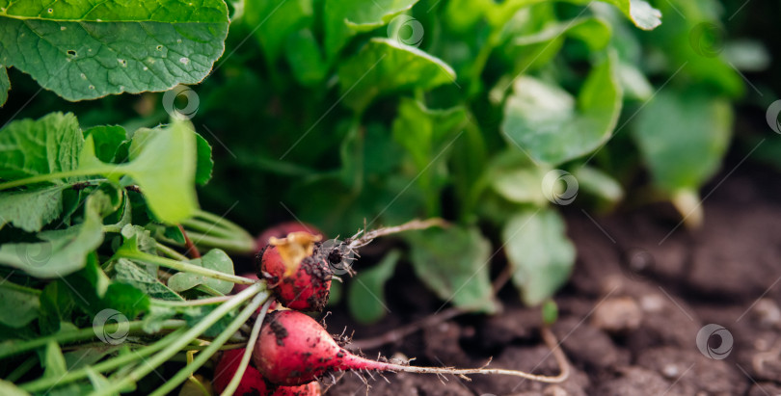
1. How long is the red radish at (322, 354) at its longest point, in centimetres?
Looks like 11.8 cm.
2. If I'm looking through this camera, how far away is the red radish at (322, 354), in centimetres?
29.5 cm, roughly.
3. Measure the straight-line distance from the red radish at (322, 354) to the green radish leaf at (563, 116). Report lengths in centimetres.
~19.2 cm
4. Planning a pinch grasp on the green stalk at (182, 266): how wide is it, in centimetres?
roughly 0.3 cm
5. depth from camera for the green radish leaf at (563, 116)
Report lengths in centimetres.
Estimated at 40.6 cm.
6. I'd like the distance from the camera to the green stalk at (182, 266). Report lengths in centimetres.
Maybe 28.2 cm.
